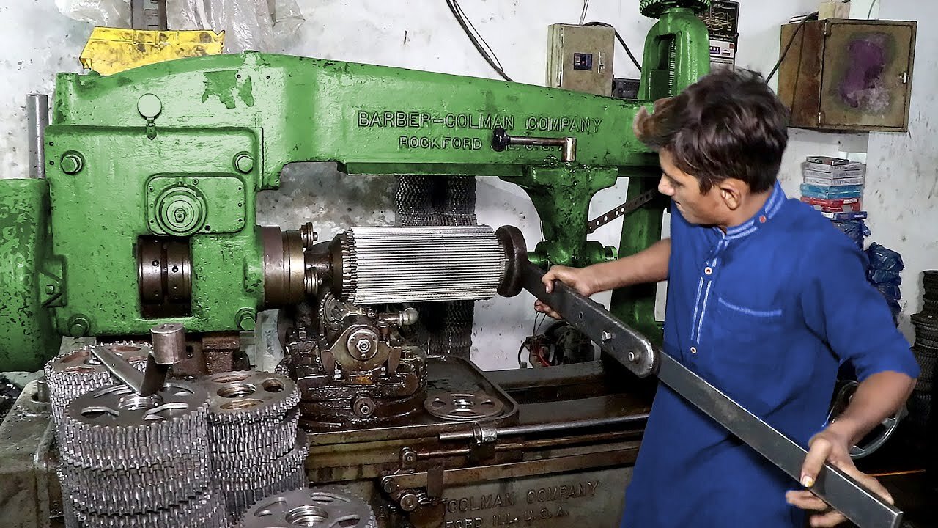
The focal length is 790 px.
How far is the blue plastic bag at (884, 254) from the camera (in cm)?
342.6
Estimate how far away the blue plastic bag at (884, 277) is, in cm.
340.8
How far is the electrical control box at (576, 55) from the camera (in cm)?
286.9
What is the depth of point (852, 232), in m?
3.36
